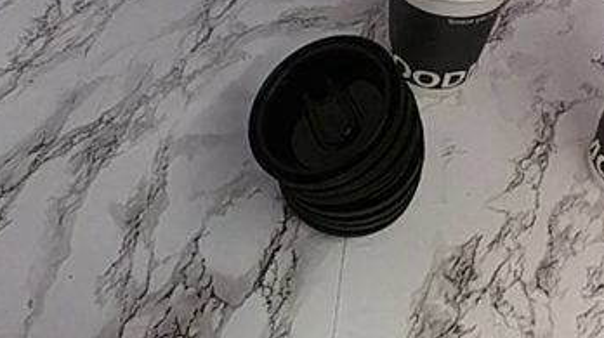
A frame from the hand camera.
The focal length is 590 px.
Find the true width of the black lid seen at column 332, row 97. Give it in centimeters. 9.1
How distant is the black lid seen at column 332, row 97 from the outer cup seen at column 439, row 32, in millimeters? 95
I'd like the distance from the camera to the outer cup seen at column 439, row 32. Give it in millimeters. 374
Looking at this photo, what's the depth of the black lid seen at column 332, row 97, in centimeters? 32.6
